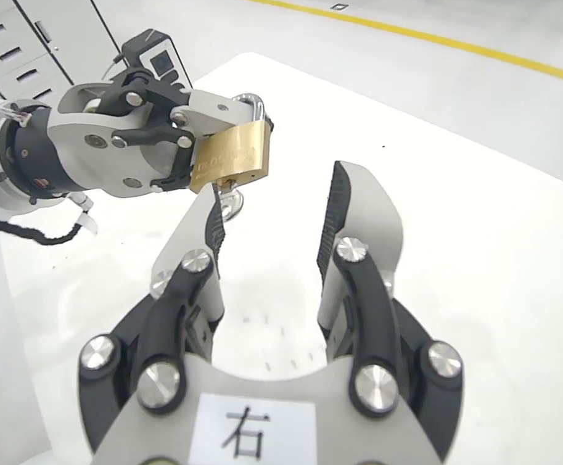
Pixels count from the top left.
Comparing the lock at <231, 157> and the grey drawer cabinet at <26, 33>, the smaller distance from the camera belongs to the lock.
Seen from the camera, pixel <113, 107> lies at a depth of 15.5 centimetres.
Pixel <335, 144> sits 42.4 centimetres from the camera.
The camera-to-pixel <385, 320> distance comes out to 7.5 centimetres.
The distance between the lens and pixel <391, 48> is 171.4 centimetres.
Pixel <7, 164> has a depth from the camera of 16.7 centimetres.
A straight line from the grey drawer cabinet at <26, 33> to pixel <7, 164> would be 196.7 centimetres long.
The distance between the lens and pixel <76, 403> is 32.0 centimetres.
